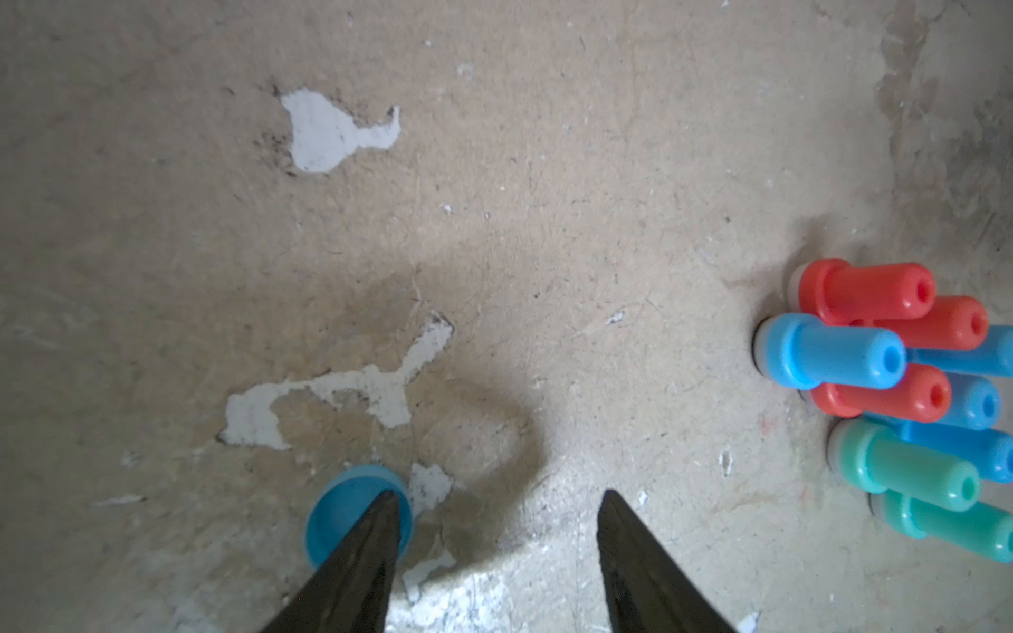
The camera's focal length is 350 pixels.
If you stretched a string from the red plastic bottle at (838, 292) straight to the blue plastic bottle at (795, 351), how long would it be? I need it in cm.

2.8 centimeters

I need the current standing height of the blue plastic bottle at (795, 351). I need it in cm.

3.5 centimeters

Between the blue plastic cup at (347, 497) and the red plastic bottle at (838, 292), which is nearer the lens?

the blue plastic cup

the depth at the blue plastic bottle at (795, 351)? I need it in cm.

12.6 centimeters

